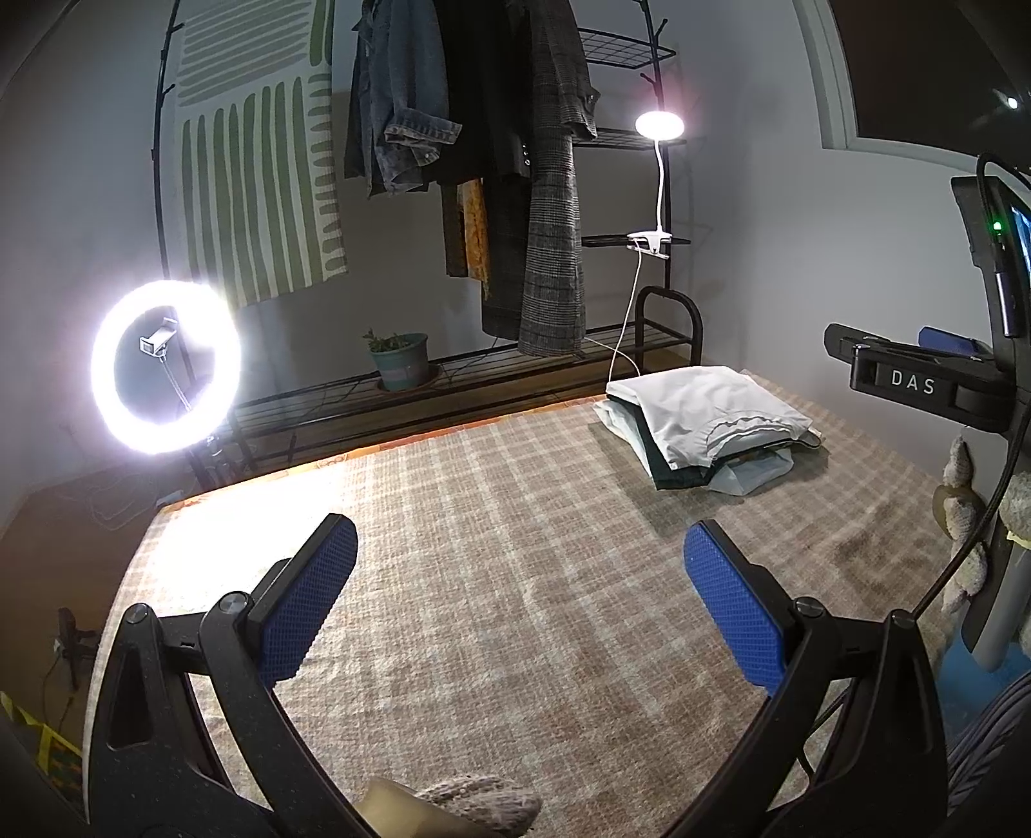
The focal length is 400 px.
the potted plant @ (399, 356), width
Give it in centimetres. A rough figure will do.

14 centimetres

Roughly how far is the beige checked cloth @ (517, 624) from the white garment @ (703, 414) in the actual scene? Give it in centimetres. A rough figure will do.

36 centimetres

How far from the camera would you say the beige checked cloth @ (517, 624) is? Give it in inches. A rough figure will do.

12 inches

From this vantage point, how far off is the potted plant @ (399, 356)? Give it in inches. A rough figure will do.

37 inches

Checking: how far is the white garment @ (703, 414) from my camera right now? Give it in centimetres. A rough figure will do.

50 centimetres

